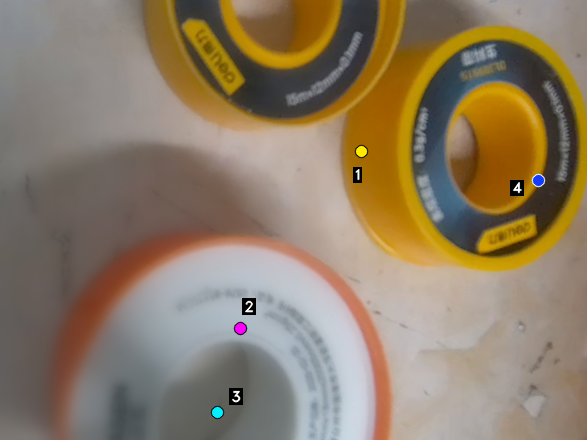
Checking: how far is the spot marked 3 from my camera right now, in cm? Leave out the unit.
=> 13.7
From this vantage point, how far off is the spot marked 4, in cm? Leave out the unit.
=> 15.7
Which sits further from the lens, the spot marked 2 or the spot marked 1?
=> spot marked 1
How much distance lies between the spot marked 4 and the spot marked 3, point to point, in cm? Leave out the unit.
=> 9.5
